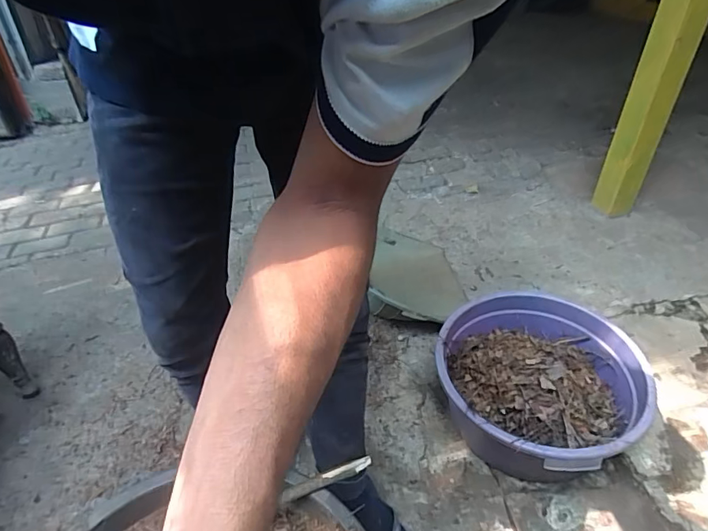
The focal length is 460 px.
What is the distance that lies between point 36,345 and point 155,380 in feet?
1.441

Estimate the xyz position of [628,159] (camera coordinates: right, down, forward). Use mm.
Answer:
(1031, -397, 1725)

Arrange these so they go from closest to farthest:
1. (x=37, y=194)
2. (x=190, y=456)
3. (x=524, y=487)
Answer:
(x=190, y=456)
(x=524, y=487)
(x=37, y=194)

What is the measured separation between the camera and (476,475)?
101.9cm

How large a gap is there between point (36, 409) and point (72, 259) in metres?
0.739

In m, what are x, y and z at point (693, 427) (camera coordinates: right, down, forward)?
(0.807, 0.386, 1.093)

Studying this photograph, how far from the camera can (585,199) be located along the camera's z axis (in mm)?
2039

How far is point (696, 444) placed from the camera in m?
1.067

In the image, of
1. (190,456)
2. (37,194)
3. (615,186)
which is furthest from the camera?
(37,194)

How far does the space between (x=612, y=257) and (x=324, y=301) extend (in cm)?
166.0

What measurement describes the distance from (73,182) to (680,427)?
276.9 centimetres

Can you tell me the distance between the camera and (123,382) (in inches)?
49.62

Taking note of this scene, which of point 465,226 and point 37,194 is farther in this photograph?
point 37,194

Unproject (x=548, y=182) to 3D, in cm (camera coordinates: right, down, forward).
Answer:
(93.4, -39.7, 220.7)

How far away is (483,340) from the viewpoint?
1.169 m

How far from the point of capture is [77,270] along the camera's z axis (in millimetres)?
1713

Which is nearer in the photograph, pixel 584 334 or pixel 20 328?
pixel 584 334

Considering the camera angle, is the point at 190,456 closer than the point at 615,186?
Yes

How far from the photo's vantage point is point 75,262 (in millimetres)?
1756

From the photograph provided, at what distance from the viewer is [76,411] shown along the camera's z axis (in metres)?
1.188

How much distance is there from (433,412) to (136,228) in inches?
33.57

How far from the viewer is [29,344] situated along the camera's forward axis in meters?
1.393

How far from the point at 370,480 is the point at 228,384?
0.827 m
